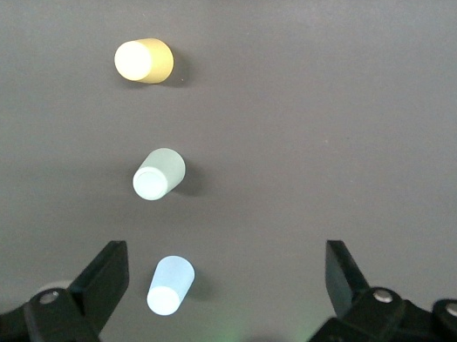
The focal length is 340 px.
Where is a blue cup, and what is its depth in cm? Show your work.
Position in the image: (172, 285)
Endpoints: (157, 314), (182, 257)
Size in the image = sqrt((182 - 157)**2 + (314 - 257)**2) = 62 px
True size ~ 10.8 cm
Depth = focal length * true size / size in the image = 340 * 10.8 / 62 = 59.2 cm
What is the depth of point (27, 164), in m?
0.629
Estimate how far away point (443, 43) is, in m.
0.542
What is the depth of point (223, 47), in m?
0.563
